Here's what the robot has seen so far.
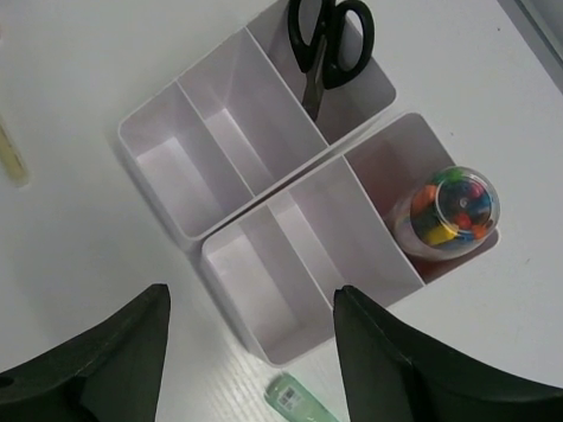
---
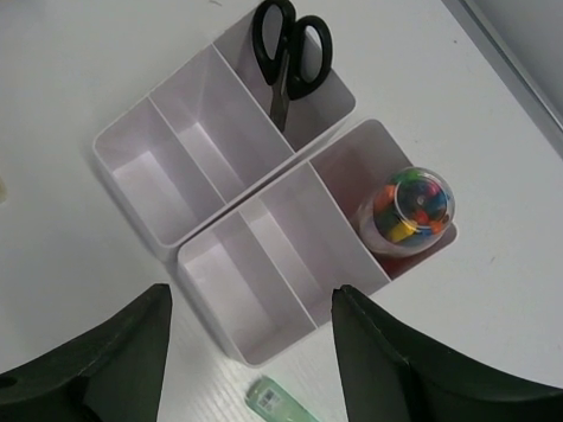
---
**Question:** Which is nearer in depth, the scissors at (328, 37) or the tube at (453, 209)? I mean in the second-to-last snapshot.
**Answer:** The tube.

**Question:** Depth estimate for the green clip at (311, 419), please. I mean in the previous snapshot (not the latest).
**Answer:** ~343mm.

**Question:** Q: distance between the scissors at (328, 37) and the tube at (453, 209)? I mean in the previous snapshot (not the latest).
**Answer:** ~129mm.

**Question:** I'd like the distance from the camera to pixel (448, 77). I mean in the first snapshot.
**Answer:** ~457mm.

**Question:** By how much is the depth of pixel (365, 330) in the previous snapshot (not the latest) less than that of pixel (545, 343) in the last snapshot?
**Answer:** 331mm.

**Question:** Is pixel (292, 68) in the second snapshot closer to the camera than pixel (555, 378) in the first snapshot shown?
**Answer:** Yes.

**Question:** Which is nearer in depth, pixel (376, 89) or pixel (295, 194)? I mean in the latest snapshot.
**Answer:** Pixel (295, 194).

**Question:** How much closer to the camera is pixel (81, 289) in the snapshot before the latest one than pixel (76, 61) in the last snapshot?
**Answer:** 61mm.

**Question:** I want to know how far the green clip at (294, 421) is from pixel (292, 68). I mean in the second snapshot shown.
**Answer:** ~258mm.

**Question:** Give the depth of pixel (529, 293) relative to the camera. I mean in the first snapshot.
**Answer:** ~423mm.

